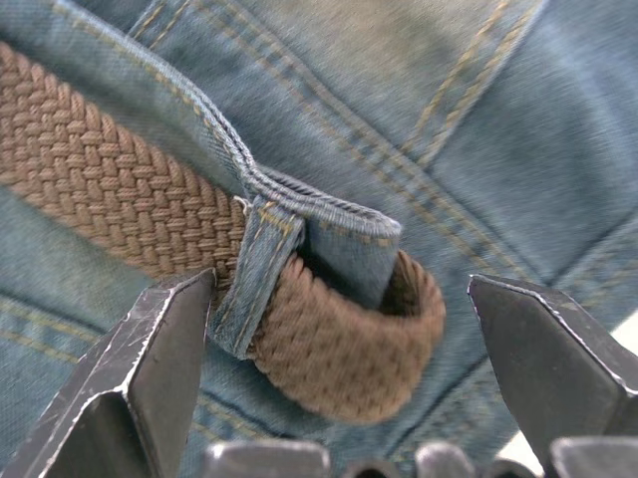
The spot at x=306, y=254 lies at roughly 9.7 centimetres from the camera.
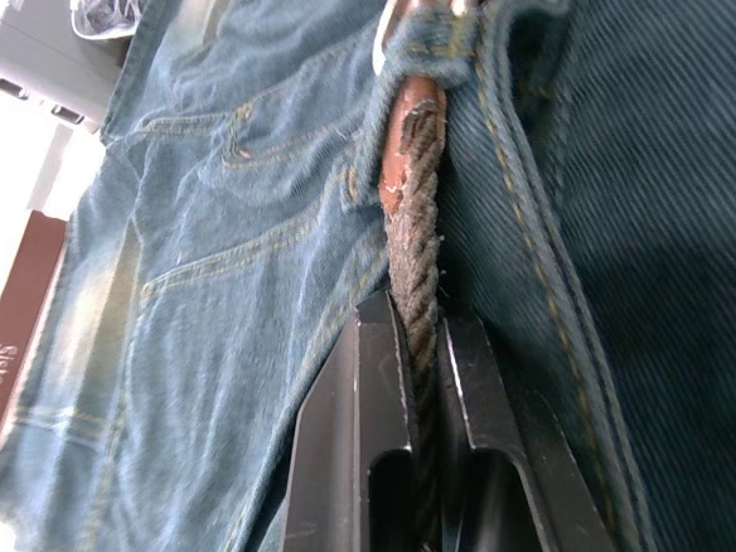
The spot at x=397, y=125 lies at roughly 8.8 centimetres from the camera.
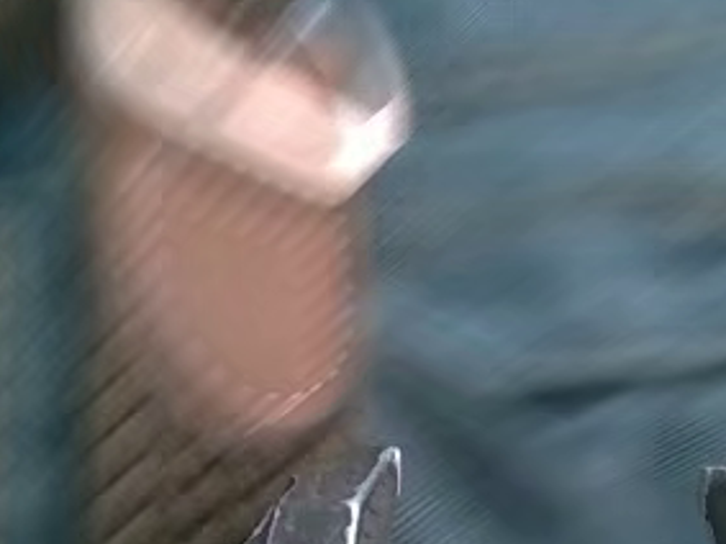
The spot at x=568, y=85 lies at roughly 22.3 centimetres from the camera.
